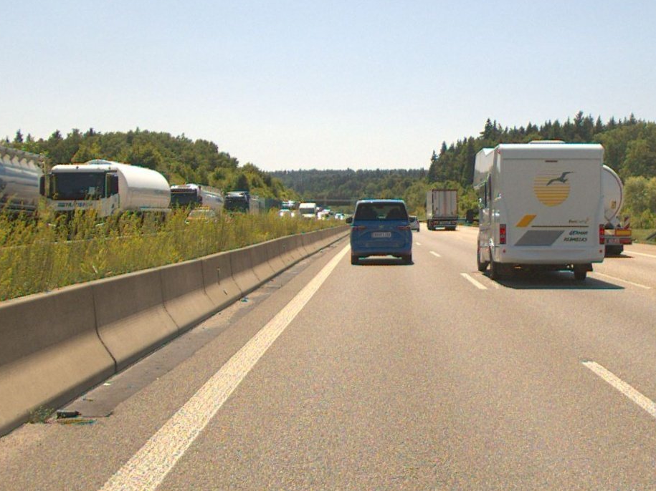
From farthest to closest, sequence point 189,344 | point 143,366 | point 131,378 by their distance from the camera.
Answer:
point 189,344, point 143,366, point 131,378

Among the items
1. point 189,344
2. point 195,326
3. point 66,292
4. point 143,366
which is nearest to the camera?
point 66,292

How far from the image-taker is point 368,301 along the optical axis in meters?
19.9

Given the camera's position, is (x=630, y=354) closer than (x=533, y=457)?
No

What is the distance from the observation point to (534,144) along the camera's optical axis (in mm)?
23638

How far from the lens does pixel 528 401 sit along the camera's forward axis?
30.5ft

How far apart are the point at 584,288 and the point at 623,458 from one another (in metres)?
16.0

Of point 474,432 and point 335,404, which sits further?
point 335,404

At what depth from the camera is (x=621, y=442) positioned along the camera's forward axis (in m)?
7.52

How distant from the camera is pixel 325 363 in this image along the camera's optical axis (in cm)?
1175

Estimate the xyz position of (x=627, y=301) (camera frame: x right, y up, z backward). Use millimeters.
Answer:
(5125, -917, -19554)

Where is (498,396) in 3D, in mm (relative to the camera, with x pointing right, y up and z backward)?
(1412, -1195, -9562)

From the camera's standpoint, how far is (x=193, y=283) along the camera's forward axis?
674 inches

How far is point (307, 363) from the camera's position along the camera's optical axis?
11.8 meters

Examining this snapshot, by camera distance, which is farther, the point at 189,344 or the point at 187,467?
the point at 189,344

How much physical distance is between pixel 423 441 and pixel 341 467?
0.84m

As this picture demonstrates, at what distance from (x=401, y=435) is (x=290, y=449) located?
2.71ft

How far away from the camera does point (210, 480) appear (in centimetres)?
671

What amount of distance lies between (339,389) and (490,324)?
5.95m

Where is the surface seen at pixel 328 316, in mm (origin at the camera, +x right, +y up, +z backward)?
(18, -1001, -17107)

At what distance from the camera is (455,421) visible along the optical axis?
27.9ft

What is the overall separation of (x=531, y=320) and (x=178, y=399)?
25.3 ft

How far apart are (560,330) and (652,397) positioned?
5.36m
